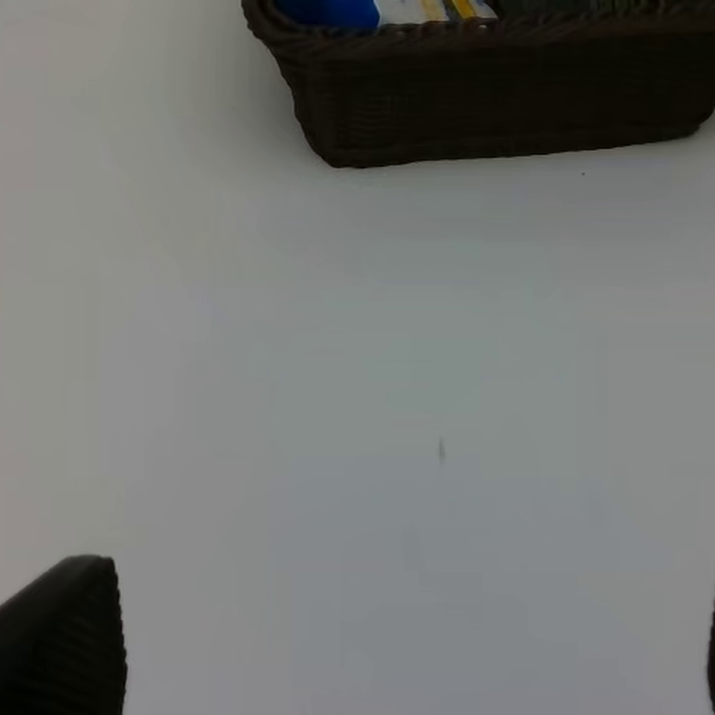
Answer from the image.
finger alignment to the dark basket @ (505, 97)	Right by 5.8 cm / up by 1.7 cm
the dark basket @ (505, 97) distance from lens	48.2 cm
